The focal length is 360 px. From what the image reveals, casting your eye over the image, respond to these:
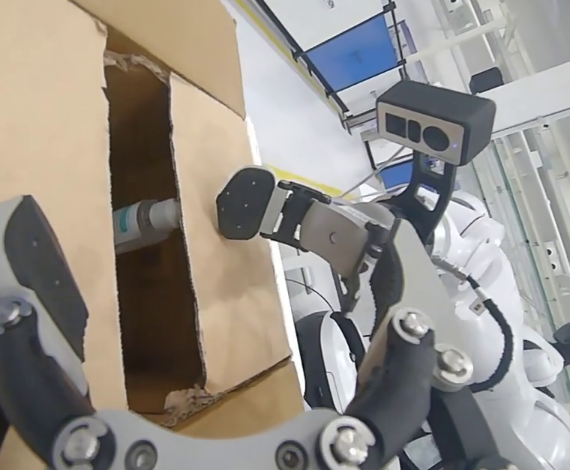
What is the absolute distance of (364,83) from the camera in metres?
4.391

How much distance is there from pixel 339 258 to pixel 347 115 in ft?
16.769

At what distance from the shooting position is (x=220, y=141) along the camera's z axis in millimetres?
304

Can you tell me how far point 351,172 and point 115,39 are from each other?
15.212 ft

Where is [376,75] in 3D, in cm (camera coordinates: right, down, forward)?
(104.7, -184.6, 423.7)

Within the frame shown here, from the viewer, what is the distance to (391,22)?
3356mm

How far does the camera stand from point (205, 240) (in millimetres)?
256

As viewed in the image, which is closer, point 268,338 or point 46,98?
point 46,98

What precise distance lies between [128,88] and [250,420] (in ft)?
0.828

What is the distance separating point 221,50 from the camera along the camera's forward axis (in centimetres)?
33.1

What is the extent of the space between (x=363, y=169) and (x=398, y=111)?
528.5 cm

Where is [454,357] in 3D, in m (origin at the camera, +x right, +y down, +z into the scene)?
(0.038, 0.028, 0.090)

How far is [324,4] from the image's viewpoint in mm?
2942

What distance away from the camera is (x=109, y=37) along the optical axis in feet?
0.663

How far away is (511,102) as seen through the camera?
435.7 cm

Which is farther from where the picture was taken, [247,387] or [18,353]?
[247,387]

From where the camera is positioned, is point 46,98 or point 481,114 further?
point 481,114
